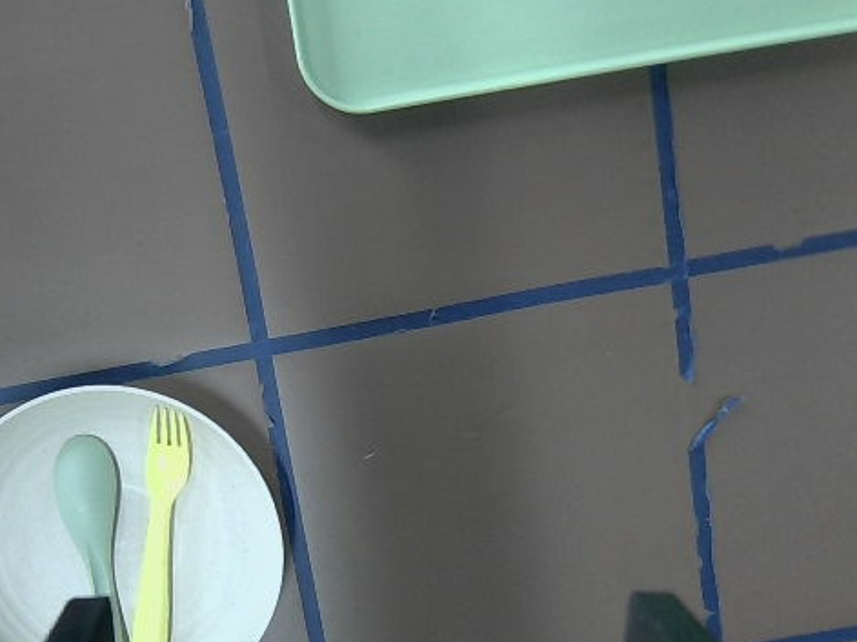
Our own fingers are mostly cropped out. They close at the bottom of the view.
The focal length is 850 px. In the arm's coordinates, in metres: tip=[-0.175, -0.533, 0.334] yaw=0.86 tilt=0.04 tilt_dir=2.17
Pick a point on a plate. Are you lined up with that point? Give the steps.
Plate: pixel (8, 557)
Spot straight below the gripper: (334, 381)
Offset right in the picture ≈ -0.198 m
Offset up in the picture ≈ -0.104 m
Picture right, in the arm's axes = (cos(yaw), sin(yaw)) = (cos(0.86), sin(0.86)) = (0.652, 0.758)
Picture up, in the arm's axes = (-sin(yaw), cos(yaw)) = (-0.758, 0.652)
Move = offset right × picture right + offset up × picture up = -0.198 × (0.652, 0.758) + (-0.104) × (-0.758, 0.652) = (-0.050, -0.218) m
Goal = tip + move = (-0.175, -0.533) + (-0.050, -0.218) = (-0.225, -0.751) m
Distance to move = √((-0.050)² + (-0.218)²) = 0.224 m
Lined up (within 0.02 m)? 0.224 ≥ 0.02, so no
